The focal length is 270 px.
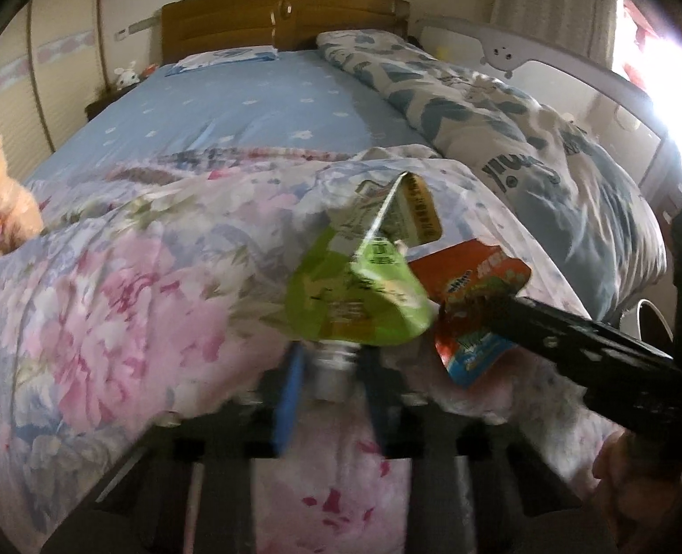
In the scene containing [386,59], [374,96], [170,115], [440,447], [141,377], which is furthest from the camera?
[386,59]

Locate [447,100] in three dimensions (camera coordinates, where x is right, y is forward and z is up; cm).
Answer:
(23.3, 46.3, 37.7)

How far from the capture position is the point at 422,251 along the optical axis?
0.580 feet

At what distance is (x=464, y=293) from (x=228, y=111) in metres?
0.68

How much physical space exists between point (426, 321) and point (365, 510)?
0.290 feet

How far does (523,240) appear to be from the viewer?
0.653 ft

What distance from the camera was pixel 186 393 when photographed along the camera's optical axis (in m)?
0.11

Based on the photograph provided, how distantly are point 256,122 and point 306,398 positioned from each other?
562 millimetres

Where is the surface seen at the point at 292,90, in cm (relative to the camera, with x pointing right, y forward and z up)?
(-13.9, 67.6, 56.3)

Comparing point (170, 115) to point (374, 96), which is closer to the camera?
point (170, 115)

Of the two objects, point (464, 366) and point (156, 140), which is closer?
point (464, 366)

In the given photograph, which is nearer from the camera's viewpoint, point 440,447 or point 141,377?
point 440,447

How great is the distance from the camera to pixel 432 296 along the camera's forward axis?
133 millimetres

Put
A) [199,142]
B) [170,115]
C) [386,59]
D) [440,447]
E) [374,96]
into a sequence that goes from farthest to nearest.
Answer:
[386,59], [374,96], [170,115], [199,142], [440,447]

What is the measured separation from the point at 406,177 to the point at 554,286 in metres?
0.15

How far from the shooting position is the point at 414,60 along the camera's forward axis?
3.098ft

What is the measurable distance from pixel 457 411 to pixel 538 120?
0.67 meters

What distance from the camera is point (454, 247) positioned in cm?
14.6

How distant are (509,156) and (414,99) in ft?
1.23

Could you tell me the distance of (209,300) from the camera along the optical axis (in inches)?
5.47

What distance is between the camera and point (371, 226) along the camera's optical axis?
13.6cm

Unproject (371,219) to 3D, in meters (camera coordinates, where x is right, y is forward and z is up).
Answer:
(0.016, 0.141, 0.030)

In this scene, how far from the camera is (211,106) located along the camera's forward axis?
572 mm
